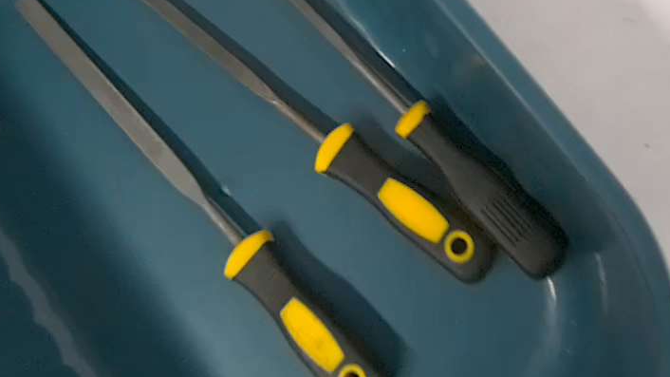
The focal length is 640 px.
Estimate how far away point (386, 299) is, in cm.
19.7
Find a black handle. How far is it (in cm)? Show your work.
Pixel: (493, 197)
Endpoints: (407, 112), (559, 265)
Size in pixels = √((559 − 407)² + (265 − 112)²) = 216 px
Physical size ≈ 6.0 cm
Distance from the camera = focal length × physical size ÷ size in pixels = 640 × 6.0 ÷ 216 = 17.8 cm
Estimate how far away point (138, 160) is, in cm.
21.2
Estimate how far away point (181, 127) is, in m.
0.212
